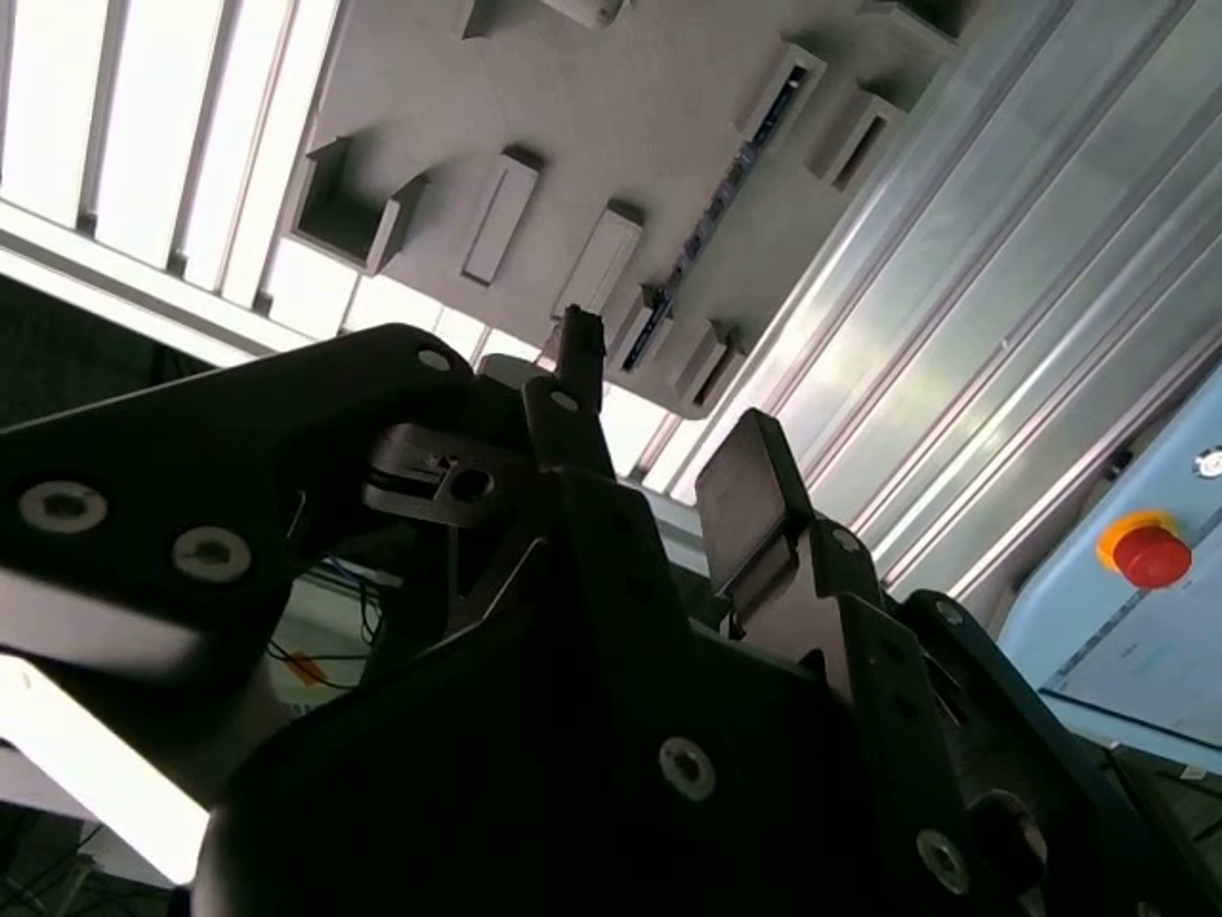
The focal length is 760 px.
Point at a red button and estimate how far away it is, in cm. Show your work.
Location: (1150, 554)
Edges: (1128, 533), (1175, 580)
Span in pixels = sqrt((1175 - 1128)^2 + (580 - 533)^2) = 66 px
Real span ≈ 2.9 cm
Depth = focal length * real span / span in pixels = 760 * 2.9 / 66 = 33.4 cm
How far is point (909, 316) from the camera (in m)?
0.346
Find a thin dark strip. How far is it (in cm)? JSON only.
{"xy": [728, 182], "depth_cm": 30.5}
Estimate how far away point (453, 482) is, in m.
0.103
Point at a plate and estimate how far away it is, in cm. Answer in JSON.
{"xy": [631, 113], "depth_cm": 29.7}
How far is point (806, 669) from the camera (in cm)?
9.5
